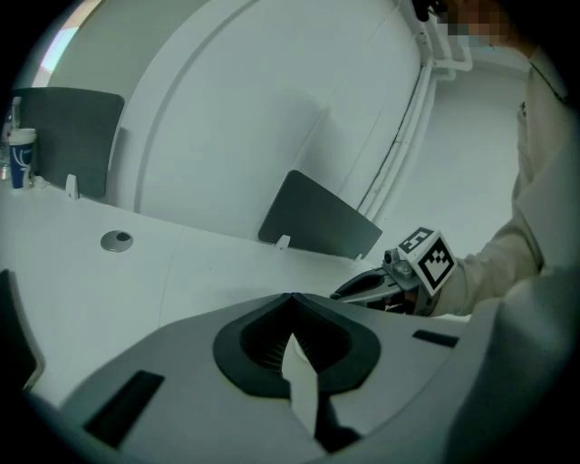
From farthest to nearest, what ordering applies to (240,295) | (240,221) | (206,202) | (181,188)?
1. (240,221)
2. (206,202)
3. (181,188)
4. (240,295)

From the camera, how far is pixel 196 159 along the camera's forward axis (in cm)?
32.2

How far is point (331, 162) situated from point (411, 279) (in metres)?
0.538

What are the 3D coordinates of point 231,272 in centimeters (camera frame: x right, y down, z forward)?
(-12.8, 9.4, 26.8)

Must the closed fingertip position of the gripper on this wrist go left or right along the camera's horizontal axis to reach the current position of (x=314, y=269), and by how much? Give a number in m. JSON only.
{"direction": "right", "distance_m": 0.070}

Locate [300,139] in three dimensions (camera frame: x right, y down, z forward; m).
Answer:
(0.031, -0.318, 0.438)

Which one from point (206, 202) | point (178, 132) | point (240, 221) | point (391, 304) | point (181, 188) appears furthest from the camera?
point (240, 221)

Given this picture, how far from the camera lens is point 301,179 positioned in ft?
1.245

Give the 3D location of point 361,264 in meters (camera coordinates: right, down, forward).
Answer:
(0.434, 0.227, 0.788)

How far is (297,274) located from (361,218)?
424 millimetres

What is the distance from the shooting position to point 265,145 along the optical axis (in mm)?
397

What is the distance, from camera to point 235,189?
0.421m

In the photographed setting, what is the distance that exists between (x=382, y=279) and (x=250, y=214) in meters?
0.443

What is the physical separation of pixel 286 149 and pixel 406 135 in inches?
31.54

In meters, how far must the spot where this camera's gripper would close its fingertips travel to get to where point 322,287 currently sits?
0.322

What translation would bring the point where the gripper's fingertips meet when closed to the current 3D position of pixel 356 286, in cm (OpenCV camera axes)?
(10.8, 5.2, 11.0)

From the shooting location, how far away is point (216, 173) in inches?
14.52

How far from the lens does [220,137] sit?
0.325 meters

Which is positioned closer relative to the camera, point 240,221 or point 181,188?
point 181,188

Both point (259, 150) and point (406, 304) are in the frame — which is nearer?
point (406, 304)

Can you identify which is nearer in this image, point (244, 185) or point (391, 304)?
point (391, 304)

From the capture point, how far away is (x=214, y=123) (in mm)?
298

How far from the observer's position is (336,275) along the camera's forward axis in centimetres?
50.6

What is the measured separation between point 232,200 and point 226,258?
0.722 feet

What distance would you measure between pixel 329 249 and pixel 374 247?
0.511 meters

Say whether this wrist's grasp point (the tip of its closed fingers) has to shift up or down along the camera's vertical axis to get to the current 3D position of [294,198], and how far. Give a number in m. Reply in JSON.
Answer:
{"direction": "up", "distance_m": 0.143}

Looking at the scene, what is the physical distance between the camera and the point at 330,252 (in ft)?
2.073
